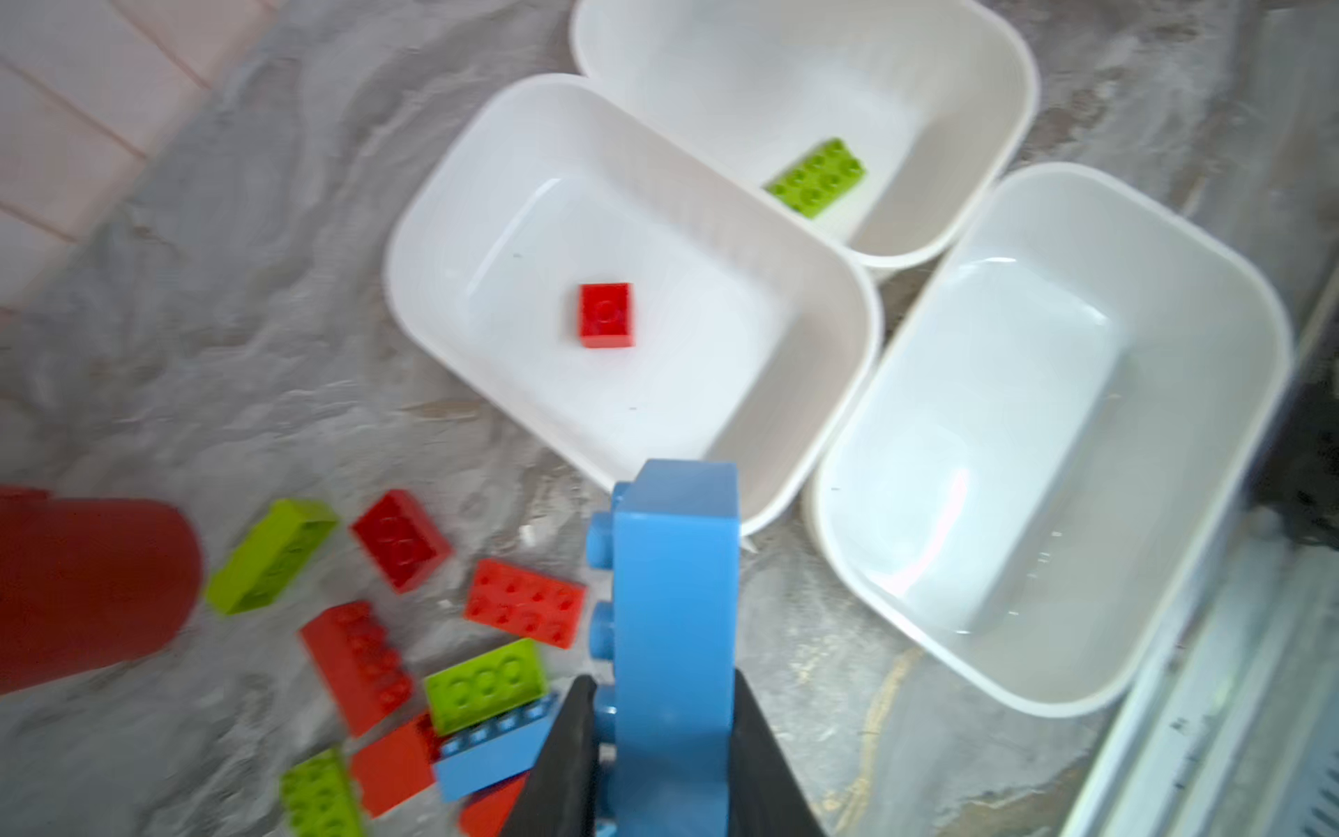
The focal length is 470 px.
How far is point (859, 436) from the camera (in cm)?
29.1
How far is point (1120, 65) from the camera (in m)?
0.327
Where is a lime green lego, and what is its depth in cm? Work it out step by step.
Position in the image: (495, 681)
Edges: (430, 708), (540, 664)
Span in the image = sqrt((540 - 430)^2 + (708 - 664)^2) = 118 px
Real span ≈ 6.6 cm
Depth = focal length * real span / span in the image = 470 * 6.6 / 118 = 26.3 cm
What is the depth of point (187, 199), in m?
0.331
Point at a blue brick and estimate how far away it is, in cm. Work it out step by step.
Position in the image: (667, 538)
Edges: (612, 648), (734, 648)
Span in the image = 734 - 612 = 122 px
Real span ≈ 1.9 cm
Depth = focal length * real span / span in the image = 470 * 1.9 / 122 = 7.3 cm
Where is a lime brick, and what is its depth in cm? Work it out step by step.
Position in the image: (825, 176)
Edges: (801, 160), (833, 201)
Span in the image = sqrt((833 - 801)^2 + (201 - 160)^2) = 52 px
Real span ≈ 3.3 cm
Depth = focal length * real span / span in the image = 470 * 3.3 / 52 = 29.8 cm
